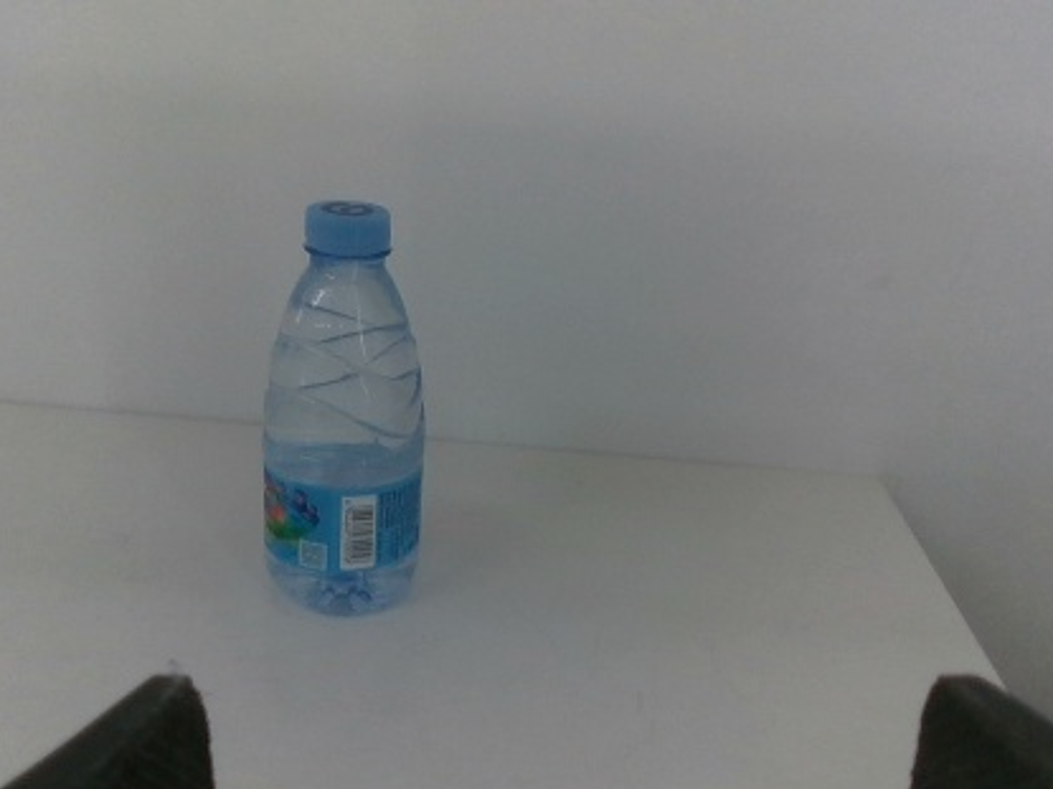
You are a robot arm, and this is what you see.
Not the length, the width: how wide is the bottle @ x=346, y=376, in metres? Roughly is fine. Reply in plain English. The estimated width of the bottle @ x=346, y=376 is 0.06 metres.
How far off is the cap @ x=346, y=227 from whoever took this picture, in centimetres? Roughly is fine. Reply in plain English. Relative to the camera, the cap @ x=346, y=227 sits at a depth of 42 centimetres.
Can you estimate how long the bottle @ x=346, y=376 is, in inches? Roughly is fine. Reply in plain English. End to end, the bottle @ x=346, y=376 spans about 7 inches.
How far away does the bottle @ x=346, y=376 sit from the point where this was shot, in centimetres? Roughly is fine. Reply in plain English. The camera is separated from the bottle @ x=346, y=376 by 44 centimetres.
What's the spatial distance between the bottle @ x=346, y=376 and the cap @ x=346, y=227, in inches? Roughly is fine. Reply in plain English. A string stretched from the bottle @ x=346, y=376 to the cap @ x=346, y=227 would measure 2 inches.
